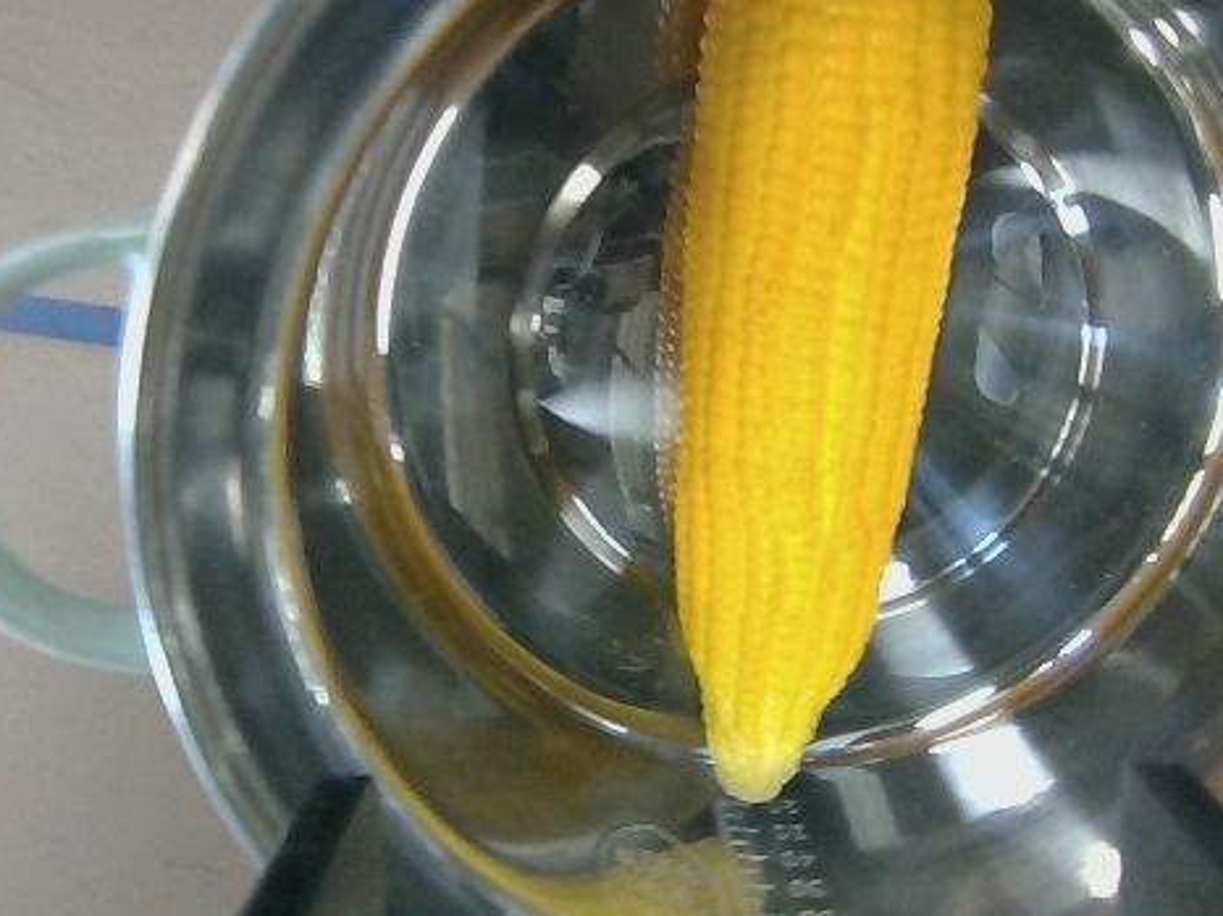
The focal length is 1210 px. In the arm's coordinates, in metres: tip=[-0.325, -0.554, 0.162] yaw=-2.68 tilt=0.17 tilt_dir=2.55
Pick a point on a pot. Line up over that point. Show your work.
Pot: at (1182, 547)
Spot straight below the gripper: (666, 531)
Gap right in the image ≈ 0.113 m
Gap up in the image ≈ -0.011 m
Image right, in the arm's axes = (cos(yaw), sin(yaw)) = (cos(-2.68), sin(-2.68)) = (-0.895, -0.445)
Image up, in the arm's axes = (-sin(yaw), cos(yaw)) = (0.445, -0.895)
Move = gap right × image right + gap up × image up = 0.113 × (-0.895, -0.445) + (-0.011) × (0.445, -0.895) = (-0.106, -0.040) m
Goal = tip + move = (-0.325, -0.554) + (-0.106, -0.040) = (-0.431, -0.594) m
Distance to move = √((-0.106)² + (-0.040)²) = 0.113 m
Already lined up (within 0.02 m)? 0.113 ≥ 0.02, so no
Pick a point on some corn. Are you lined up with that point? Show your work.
Corn: at (843, 35)
Spot straight below the gripper: (666, 531)
Gap right in the image ≈ 0.028 m
Gap up in the image ≈ 0.097 m
Image right, in the arm's axes = (cos(yaw), sin(yaw)) = (cos(-2.68), sin(-2.68)) = (-0.895, -0.445)
Image up, in the arm's axes = (-sin(yaw), cos(yaw)) = (0.445, -0.895)
Move = gap right × image right + gap up × image up = 0.028 × (-0.895, -0.445) + 0.097 × (0.445, -0.895) = (0.018, -0.099) m
Goal = tip + move = (-0.325, -0.554) + (0.018, -0.099) = (-0.307, -0.653) m
Distance to move = √(0.018² + (-0.099)²) = 0.101 m
Lined up (within 0.02 m)? 0.101 ≥ 0.02, so no
